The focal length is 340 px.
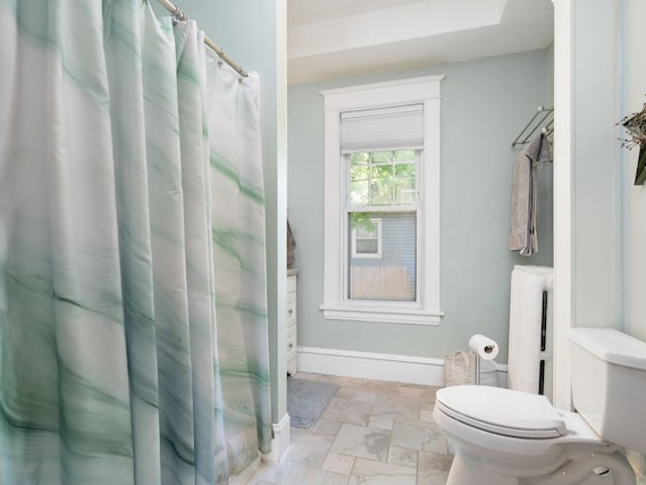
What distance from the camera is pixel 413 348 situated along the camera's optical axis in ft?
8.45

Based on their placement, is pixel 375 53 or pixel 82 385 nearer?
pixel 82 385

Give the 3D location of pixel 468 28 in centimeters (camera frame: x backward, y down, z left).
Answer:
(-216, -137, -93)

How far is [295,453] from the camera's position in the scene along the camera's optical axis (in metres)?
1.69

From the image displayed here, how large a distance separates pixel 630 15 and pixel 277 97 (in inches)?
57.2

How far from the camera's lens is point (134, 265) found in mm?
921

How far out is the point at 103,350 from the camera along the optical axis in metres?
0.82

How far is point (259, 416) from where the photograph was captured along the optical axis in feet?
5.03

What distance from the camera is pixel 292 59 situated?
8.41 feet

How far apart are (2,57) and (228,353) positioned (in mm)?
1158

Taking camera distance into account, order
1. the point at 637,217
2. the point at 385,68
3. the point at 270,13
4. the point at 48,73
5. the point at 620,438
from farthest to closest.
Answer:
1. the point at 385,68
2. the point at 270,13
3. the point at 637,217
4. the point at 620,438
5. the point at 48,73

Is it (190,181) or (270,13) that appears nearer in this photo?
(190,181)

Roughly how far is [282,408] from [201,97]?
144cm

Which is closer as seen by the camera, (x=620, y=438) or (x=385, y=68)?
(x=620, y=438)

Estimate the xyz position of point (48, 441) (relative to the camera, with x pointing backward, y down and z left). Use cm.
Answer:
(-81, 46, 64)

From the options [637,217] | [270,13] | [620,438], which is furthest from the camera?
[270,13]

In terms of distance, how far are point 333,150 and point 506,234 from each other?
4.76 ft

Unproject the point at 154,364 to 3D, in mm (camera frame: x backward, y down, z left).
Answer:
(-944, 333, 460)

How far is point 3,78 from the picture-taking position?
747 mm

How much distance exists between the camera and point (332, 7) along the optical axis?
235 cm

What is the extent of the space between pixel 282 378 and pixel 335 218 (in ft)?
4.57

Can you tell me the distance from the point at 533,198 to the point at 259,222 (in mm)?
1643

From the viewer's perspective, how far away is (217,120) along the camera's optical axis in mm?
1411
